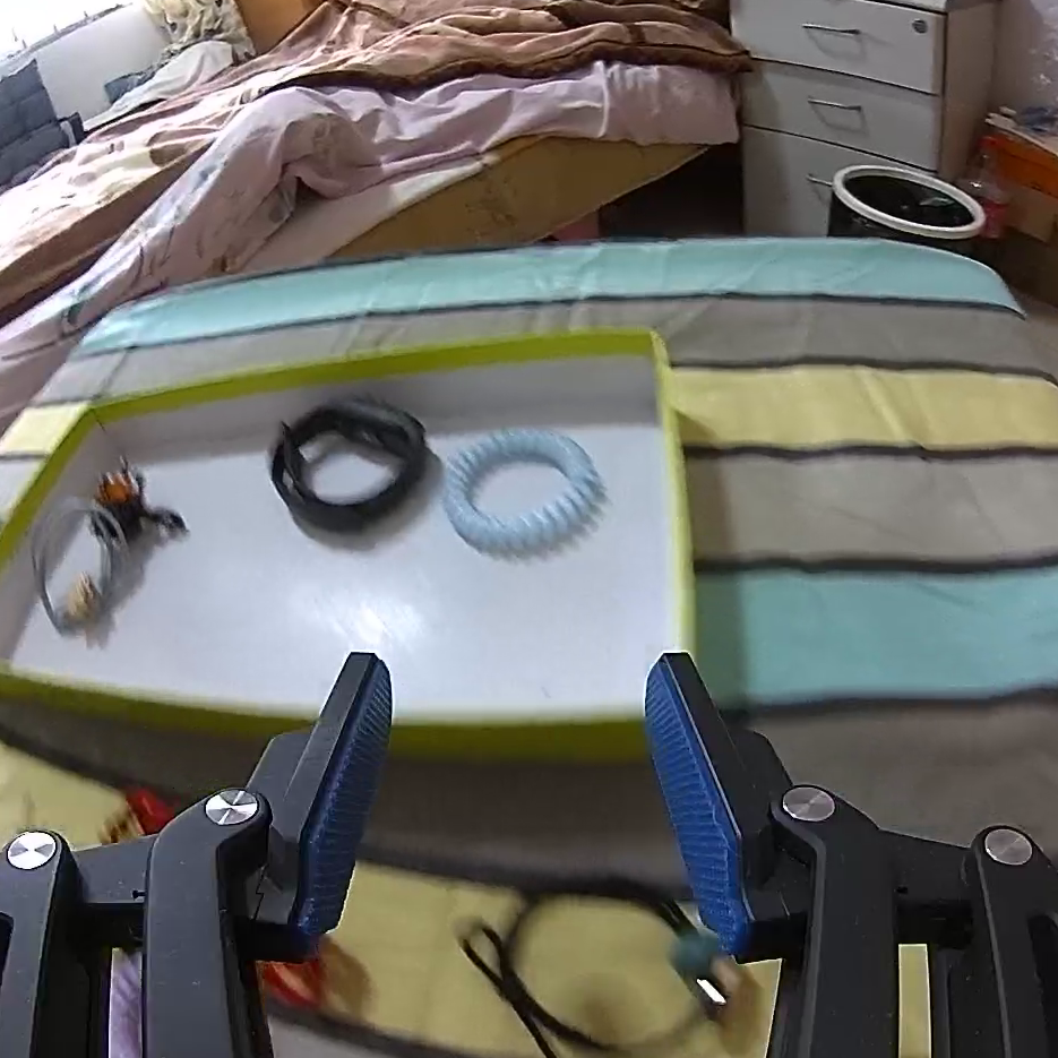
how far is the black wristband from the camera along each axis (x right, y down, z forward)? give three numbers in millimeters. (-55, -28, 268)
